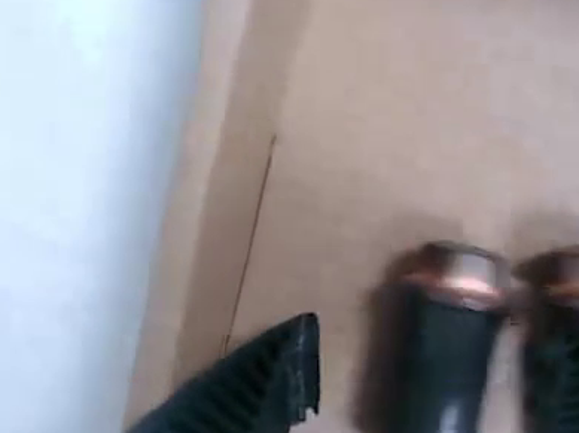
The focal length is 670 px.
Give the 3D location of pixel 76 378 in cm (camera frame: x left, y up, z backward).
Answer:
(4.4, -3.4, -14.5)

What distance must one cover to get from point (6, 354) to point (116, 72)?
0.208 ft

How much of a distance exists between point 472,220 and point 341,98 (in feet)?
0.12

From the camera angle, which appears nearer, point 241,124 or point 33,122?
point 241,124

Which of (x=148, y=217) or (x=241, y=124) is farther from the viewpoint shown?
(x=148, y=217)

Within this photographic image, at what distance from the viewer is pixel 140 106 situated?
143 millimetres

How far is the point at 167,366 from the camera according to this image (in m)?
0.10

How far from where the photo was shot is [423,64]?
0.14 metres

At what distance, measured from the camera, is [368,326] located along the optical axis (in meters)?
0.14

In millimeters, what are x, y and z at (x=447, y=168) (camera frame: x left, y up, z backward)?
(-32, 10, -135)

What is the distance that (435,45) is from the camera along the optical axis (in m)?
0.14

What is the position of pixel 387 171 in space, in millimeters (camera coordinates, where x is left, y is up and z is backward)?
(-20, 9, -136)

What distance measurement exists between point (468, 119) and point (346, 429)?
0.07 meters

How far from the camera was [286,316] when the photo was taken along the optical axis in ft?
0.46

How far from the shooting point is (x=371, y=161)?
137 millimetres

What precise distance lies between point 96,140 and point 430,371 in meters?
0.08

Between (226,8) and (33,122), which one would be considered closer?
(226,8)

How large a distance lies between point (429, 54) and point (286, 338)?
0.06m

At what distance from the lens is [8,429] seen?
0.15 meters

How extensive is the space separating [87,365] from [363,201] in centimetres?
6.7

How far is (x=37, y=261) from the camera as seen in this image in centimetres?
14.6
